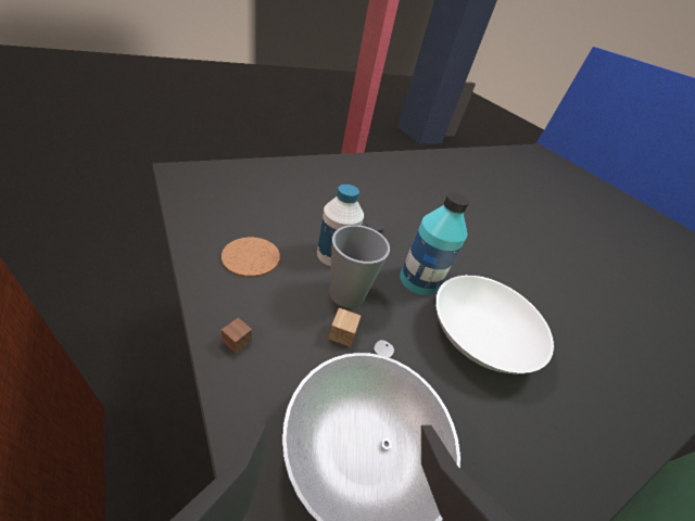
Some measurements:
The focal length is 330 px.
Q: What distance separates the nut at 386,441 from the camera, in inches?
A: 14
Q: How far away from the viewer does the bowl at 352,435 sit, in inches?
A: 14
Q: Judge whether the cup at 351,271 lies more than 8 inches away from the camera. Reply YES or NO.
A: YES
